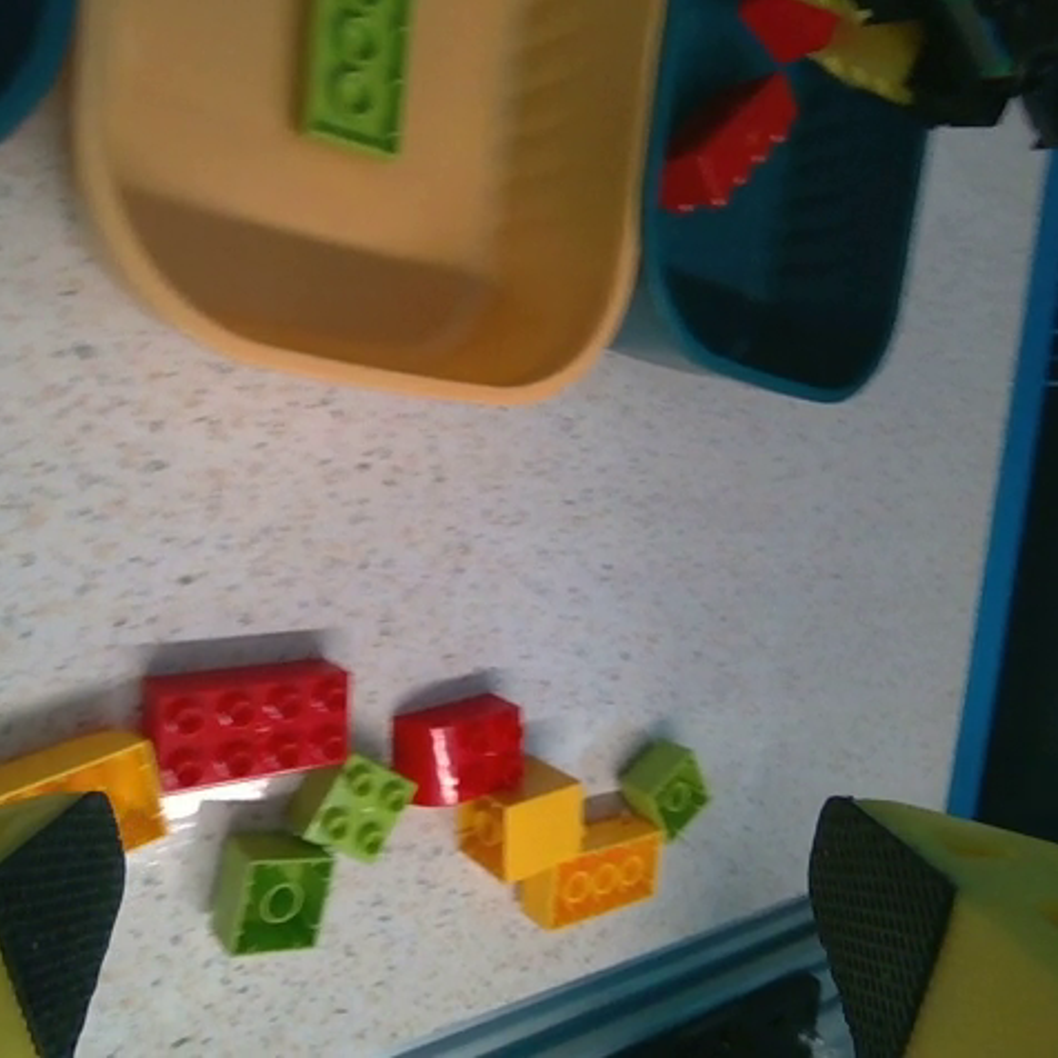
Question: Is the wide green brick near (x=663, y=785) narrow enough for a parallel gripper with a 60 mm stroke?
Answer: Yes

Question: Is the yellow cube near (x=521, y=830) thinner than 80 mm in width?
Answer: Yes

